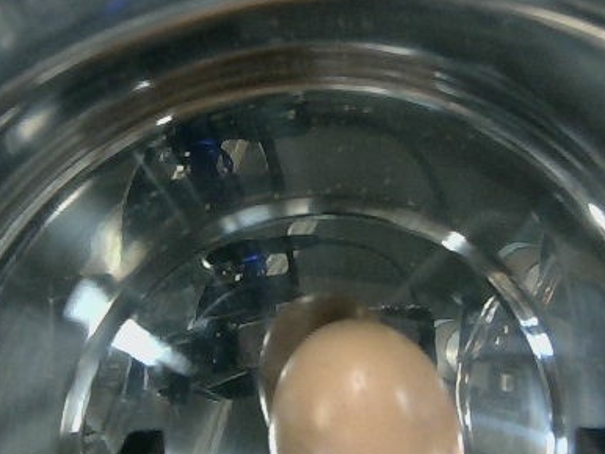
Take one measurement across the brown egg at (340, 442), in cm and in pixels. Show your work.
Physical size ~ 4.1 cm
Opposite edges: (271, 442), (461, 442)
Size in pixels = 461 - 271 = 190 px
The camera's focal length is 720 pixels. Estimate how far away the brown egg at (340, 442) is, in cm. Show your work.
Depth = focal length * physical size / size in pixels = 720 * 4.1 / 190 = 15.5 cm
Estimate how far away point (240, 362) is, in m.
0.182
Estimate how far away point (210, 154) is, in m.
0.173
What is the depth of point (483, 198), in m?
0.181
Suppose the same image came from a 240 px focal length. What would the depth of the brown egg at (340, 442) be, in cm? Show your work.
Depth = focal length * physical size / size in pixels = 240 * 4.1 / 190 = 5.2 cm
